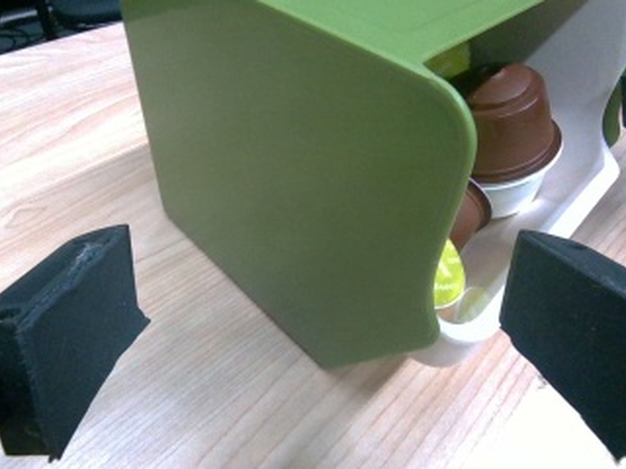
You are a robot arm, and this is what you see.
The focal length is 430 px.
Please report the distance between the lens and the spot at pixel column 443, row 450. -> 16.0cm
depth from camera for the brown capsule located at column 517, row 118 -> 16.1cm
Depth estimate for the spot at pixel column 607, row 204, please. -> 26.5cm
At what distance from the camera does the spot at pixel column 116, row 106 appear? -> 28.7cm
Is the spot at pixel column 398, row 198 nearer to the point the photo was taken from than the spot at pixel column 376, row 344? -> yes
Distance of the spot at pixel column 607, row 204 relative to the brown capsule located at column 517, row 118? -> 14.6cm
